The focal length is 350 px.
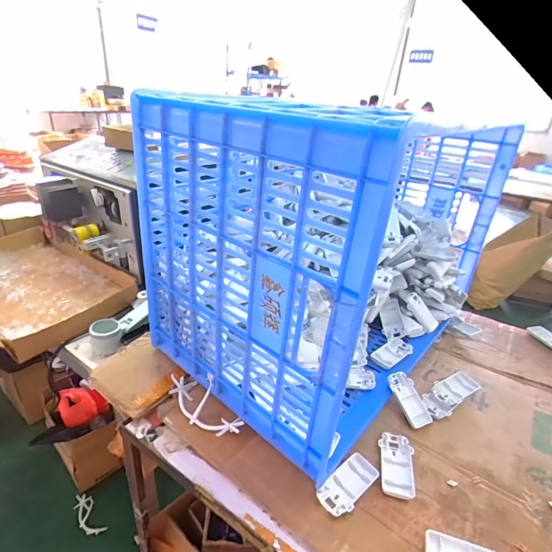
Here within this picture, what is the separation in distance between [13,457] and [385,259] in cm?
133.5

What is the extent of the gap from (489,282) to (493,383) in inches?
54.19

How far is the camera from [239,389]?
55.0cm

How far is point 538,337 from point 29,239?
138.2 centimetres

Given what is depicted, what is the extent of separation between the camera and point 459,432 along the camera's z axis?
590 millimetres

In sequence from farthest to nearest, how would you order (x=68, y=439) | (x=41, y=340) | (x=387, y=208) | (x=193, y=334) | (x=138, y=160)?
(x=68, y=439)
(x=41, y=340)
(x=193, y=334)
(x=138, y=160)
(x=387, y=208)

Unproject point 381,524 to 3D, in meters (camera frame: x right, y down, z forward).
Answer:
(0.139, 0.328, 0.468)

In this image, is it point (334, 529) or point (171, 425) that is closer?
point (334, 529)

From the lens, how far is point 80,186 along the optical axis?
854 mm

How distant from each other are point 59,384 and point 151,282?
63.3 centimetres

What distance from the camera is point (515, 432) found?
0.588 m

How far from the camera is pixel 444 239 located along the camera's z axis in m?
0.845

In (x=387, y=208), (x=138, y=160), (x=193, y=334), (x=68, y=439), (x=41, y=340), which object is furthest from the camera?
(x=68, y=439)

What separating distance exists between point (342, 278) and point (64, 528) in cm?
120.5

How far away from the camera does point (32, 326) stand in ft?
2.491

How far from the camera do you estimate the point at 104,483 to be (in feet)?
3.611

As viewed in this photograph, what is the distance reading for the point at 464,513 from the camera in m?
0.481

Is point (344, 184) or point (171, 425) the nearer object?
point (344, 184)

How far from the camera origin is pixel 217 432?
0.554 metres

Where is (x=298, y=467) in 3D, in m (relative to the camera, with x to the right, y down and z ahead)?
(0.032, 0.271, 0.501)

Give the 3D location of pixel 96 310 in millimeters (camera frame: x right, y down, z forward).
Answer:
(-400, 77, 788)

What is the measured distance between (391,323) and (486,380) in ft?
0.673

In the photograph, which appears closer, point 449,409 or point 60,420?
point 449,409
